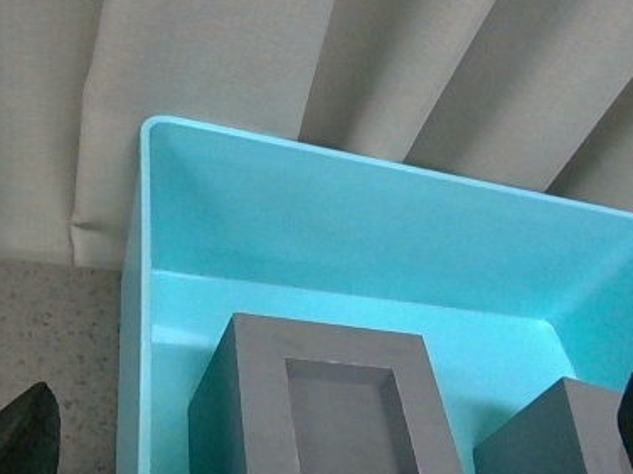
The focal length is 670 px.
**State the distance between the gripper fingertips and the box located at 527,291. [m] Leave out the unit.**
0.381

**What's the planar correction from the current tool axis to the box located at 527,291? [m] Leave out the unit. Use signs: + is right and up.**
[0.164, -0.162]

